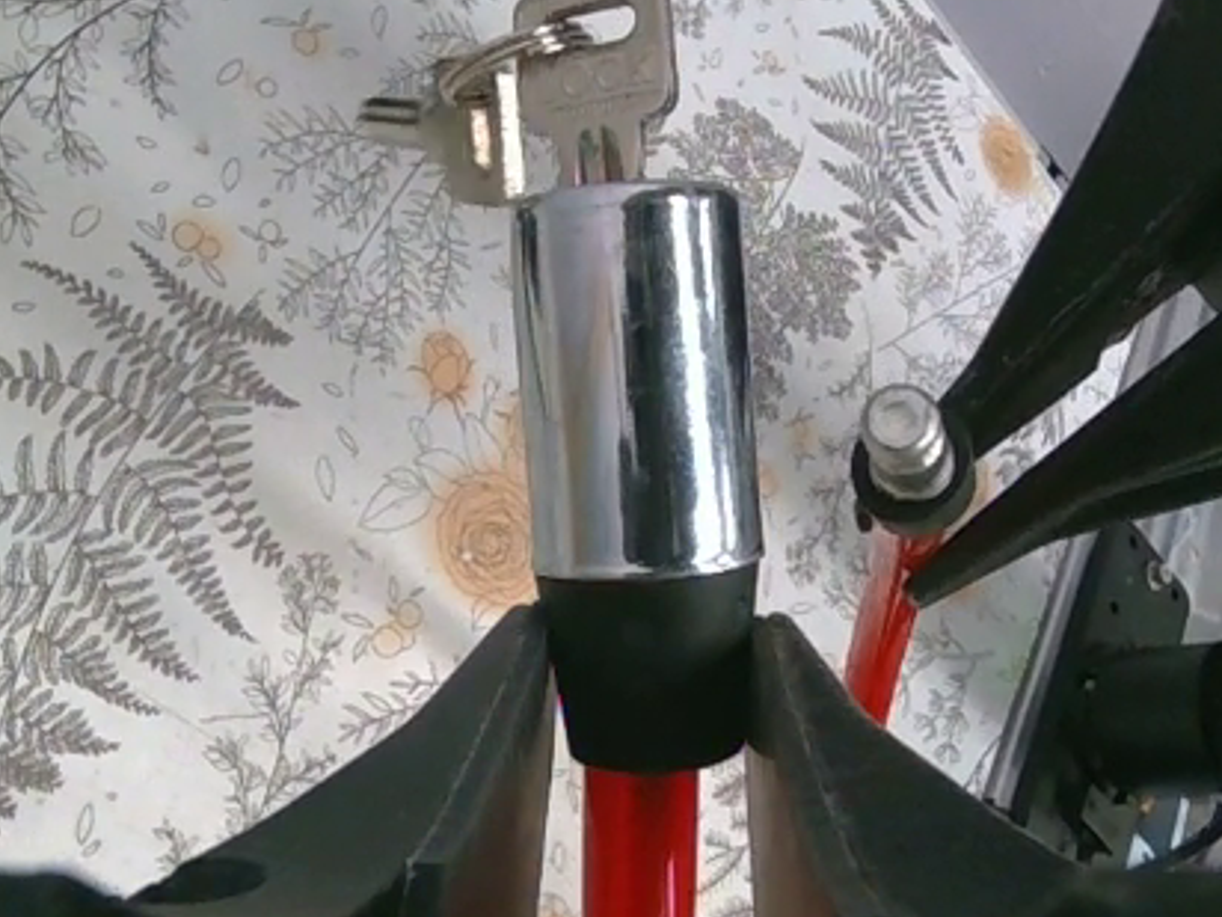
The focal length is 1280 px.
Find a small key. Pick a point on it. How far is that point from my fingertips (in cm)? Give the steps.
Where the fingertips would meet: at (652, 626), depth ≈ 14.9 cm
Small key: at (597, 93), depth ≈ 16.2 cm
Forward = object depth - fingertip depth = 16.2 - 14.9 = 1.3 cm
Right of the fingertips ≈ -0.7 cm
Down from the fingertips ≈ -6.6 cm
Distance = √(forward² + right² + down²) = √(1.3² + (-0.7)² + (-6.6)²) = 6.8 cm
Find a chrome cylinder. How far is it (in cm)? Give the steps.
Position in the image: (642, 464)
Opposite edges: (622, 186), (648, 577)
Size in the image = √((648 - 622)² + (577 - 186)²) = 392 px
True size ≈ 3.8 cm
Depth = focal length × true size / size in the image = 1280 × 3.8 / 392 = 12.4 cm
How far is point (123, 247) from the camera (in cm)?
33.7
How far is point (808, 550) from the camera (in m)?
0.48
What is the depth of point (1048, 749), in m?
0.53
